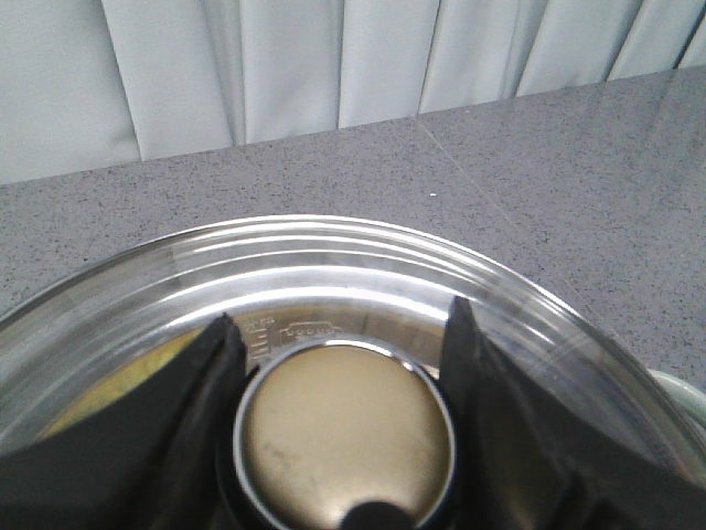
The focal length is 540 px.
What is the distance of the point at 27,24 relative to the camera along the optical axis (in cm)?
37.5

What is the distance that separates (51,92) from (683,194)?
0.545m

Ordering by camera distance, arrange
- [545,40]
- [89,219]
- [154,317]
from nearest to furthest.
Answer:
[154,317], [89,219], [545,40]

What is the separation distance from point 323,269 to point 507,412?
129 mm

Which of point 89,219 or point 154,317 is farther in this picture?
point 89,219

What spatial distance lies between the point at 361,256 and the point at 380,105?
372mm

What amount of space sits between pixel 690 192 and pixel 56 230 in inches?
21.49

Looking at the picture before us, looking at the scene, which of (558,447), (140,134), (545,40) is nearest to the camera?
(558,447)

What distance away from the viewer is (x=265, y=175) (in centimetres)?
48.3

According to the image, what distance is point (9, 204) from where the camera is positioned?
430 millimetres

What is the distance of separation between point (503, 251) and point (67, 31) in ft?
1.187

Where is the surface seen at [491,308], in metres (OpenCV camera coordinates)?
(0.051, 0.025, 0.203)

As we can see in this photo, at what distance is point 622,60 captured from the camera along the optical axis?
655 mm

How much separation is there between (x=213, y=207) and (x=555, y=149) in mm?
340

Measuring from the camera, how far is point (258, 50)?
460 mm

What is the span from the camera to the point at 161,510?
0.075 m

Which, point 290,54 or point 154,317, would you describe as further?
point 290,54

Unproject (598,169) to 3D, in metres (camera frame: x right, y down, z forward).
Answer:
(0.236, -0.068, 0.525)

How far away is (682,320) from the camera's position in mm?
389

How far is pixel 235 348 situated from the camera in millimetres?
109

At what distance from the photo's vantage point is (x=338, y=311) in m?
0.212

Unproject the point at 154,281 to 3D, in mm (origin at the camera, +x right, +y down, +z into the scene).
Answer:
(-70, 14, 191)

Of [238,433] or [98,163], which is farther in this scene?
[98,163]
